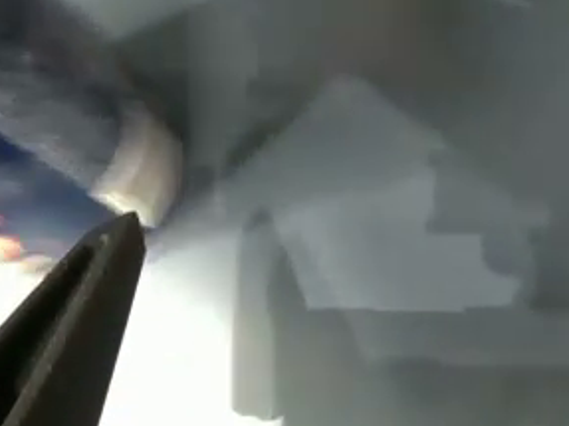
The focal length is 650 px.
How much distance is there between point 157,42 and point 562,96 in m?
0.13

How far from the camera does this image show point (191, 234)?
0.20m

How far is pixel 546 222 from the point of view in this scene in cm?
19.5

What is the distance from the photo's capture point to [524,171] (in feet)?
0.65

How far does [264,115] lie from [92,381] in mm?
125

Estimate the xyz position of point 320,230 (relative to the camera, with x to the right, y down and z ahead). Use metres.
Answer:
(0.011, 0.006, 0.199)

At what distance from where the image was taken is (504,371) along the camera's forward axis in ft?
0.61

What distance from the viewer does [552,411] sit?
0.593ft

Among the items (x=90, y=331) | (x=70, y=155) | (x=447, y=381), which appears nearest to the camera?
(x=90, y=331)

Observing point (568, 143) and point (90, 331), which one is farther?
point (568, 143)

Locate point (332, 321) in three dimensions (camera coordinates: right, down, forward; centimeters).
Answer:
(1.5, 3.3, 19.2)

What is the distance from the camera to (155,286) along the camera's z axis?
0.20 m

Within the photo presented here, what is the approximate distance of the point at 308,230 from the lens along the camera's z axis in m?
0.20

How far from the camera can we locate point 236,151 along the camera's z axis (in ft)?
0.68

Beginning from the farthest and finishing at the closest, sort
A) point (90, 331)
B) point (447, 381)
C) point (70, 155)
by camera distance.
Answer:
point (447, 381) > point (70, 155) > point (90, 331)

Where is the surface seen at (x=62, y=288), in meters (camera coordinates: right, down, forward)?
(-0.034, 0.012, 0.104)

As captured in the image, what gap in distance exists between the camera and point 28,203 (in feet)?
0.46

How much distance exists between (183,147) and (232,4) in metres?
0.05

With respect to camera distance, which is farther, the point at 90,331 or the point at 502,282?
the point at 502,282

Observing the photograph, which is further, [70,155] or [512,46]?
[512,46]

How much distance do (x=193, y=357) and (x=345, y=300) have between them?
4.8 centimetres

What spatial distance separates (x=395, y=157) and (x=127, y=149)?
84 millimetres
